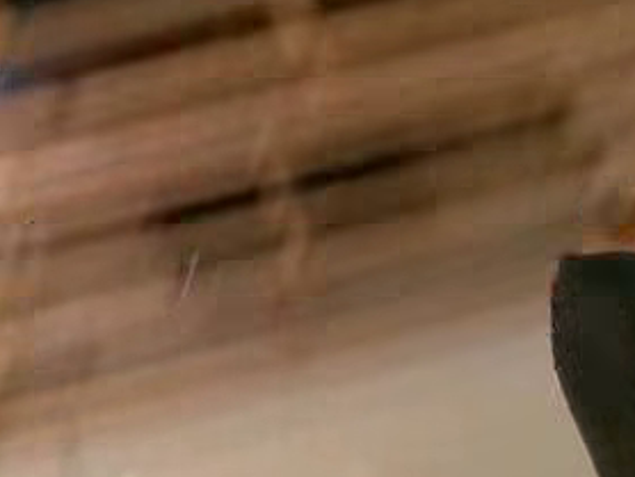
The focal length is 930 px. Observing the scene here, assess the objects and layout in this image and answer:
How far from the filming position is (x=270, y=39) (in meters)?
0.41

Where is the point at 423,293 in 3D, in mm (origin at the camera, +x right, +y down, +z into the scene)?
(93, 49, 871)

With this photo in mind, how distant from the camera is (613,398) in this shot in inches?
3.75

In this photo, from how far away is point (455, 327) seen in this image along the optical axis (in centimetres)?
86.5

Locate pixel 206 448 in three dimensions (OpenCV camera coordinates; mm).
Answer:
(-97, 181, 809)

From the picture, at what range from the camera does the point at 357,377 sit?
0.84m

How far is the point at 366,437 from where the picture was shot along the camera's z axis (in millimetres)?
825

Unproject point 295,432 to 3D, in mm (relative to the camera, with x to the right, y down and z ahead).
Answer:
(-21, 168, 821)

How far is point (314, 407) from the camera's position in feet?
2.73

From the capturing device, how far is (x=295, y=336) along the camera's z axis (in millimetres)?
846

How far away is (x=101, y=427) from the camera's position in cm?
80.9

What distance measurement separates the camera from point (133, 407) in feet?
2.67
